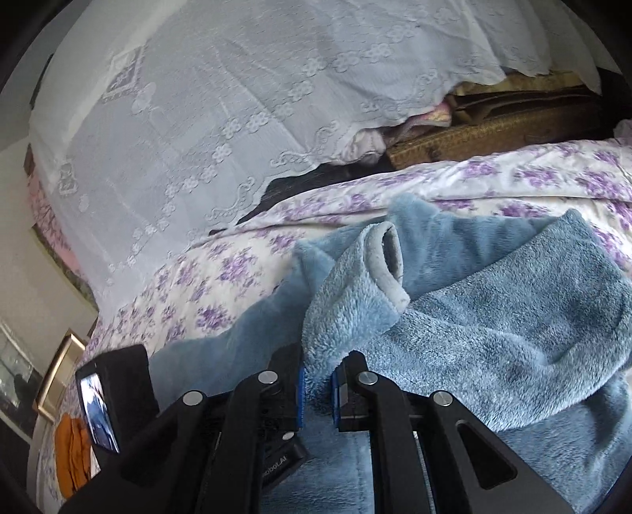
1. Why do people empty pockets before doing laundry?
To avoid damaging items or clothes.
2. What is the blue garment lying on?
It is lying on a white cloth with purple flowers.
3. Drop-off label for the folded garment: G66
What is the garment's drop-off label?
The drop-off label is G66.
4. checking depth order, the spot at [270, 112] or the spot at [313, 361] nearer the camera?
spot at [313, 361]
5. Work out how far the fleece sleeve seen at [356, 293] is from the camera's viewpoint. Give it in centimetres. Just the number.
8.7
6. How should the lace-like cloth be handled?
Gently, without snagging it.
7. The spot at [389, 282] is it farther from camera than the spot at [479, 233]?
No
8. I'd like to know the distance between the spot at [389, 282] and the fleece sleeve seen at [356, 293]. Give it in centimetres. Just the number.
1.3
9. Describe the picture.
A two-jawed gripper reaches toward a fuzzy blue garment on a purple floral cloth, with a white lace-like cloth hanging behind and a phone at the lower left.
